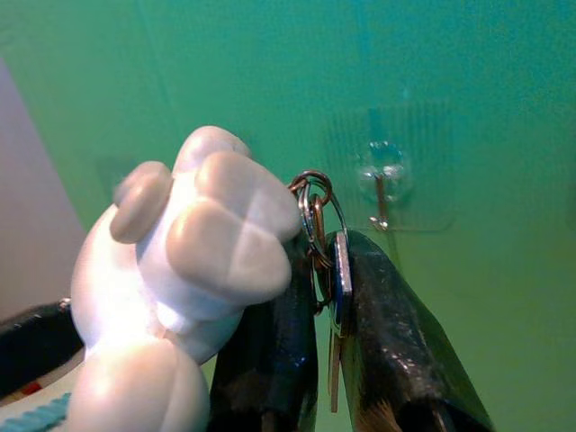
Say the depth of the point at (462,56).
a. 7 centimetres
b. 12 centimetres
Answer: b. 12 centimetres
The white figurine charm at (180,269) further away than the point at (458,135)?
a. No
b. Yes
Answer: a. No
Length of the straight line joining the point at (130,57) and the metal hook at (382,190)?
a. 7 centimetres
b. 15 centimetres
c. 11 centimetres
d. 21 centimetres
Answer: b. 15 centimetres
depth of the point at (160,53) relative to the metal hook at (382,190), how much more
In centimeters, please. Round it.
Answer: 3 centimetres.
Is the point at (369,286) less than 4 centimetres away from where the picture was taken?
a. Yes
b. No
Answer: b. No
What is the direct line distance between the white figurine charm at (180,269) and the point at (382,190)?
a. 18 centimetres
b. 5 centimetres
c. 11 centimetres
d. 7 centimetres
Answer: c. 11 centimetres
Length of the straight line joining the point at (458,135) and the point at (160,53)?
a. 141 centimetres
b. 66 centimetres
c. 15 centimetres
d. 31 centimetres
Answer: c. 15 centimetres
